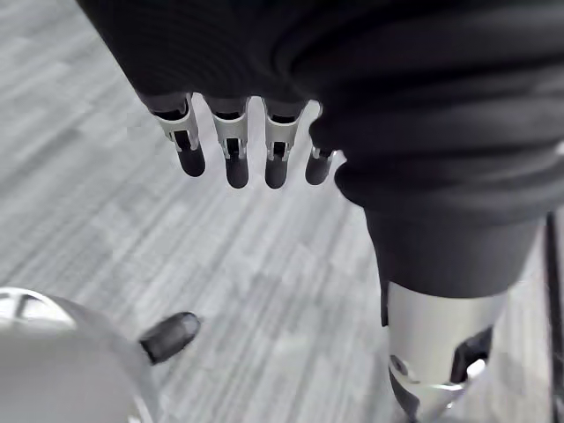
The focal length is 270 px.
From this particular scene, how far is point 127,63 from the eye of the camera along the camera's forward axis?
7.2 cm

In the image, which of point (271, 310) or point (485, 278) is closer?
point (485, 278)

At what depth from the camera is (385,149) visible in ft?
0.199

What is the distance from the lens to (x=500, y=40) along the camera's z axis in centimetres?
5.3

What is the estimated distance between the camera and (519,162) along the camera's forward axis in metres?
0.068

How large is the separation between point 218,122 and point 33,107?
77.2 cm

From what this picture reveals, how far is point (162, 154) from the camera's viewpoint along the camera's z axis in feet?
2.299

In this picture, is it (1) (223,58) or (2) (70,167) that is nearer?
(1) (223,58)

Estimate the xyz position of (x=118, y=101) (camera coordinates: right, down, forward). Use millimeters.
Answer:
(-455, -316, 715)

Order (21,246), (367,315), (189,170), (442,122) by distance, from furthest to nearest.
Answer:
(367,315)
(21,246)
(189,170)
(442,122)

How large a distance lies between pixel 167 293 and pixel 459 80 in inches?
25.03

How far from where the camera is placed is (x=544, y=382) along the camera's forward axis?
89.4 centimetres

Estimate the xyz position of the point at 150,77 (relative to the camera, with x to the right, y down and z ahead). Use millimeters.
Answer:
(-40, -41, 77)

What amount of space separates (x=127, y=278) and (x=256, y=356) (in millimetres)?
326

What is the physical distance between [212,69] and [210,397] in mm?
636

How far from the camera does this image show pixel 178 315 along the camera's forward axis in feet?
1.887

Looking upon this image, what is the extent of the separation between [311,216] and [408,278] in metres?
0.721

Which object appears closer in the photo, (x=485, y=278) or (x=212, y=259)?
(x=485, y=278)

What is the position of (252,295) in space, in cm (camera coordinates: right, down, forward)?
(-8.9, 18.4, 64.9)

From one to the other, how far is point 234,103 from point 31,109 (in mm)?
790

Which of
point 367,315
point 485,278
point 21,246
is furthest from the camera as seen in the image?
point 367,315

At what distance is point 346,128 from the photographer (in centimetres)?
6.3

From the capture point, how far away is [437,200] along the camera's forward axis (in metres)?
0.066
